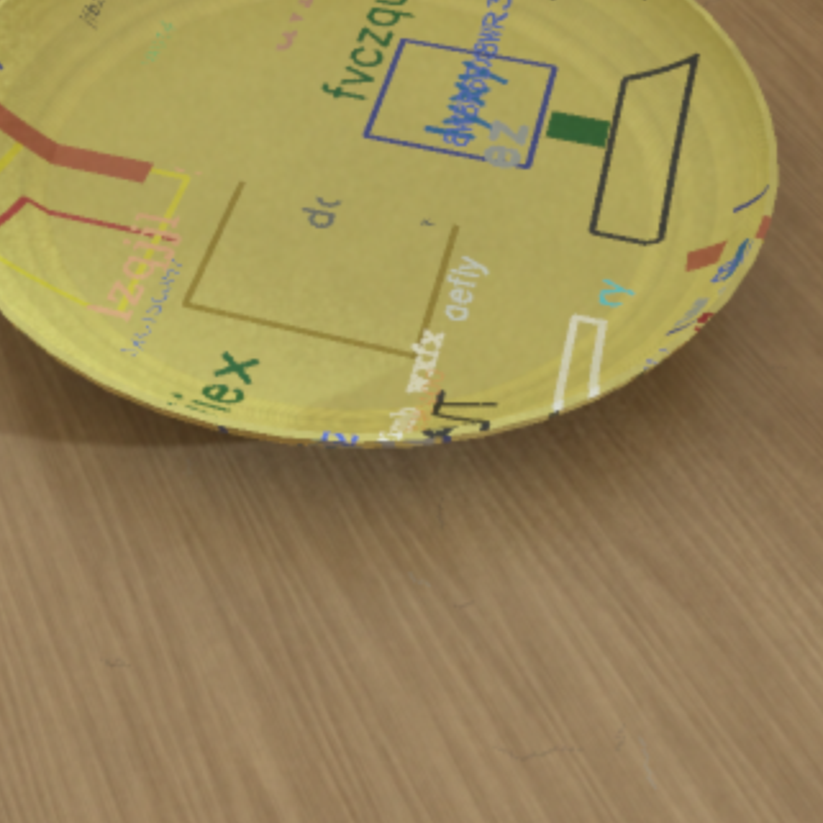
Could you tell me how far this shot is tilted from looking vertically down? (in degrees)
About 38 deg.

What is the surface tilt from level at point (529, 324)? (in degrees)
About 0 deg.

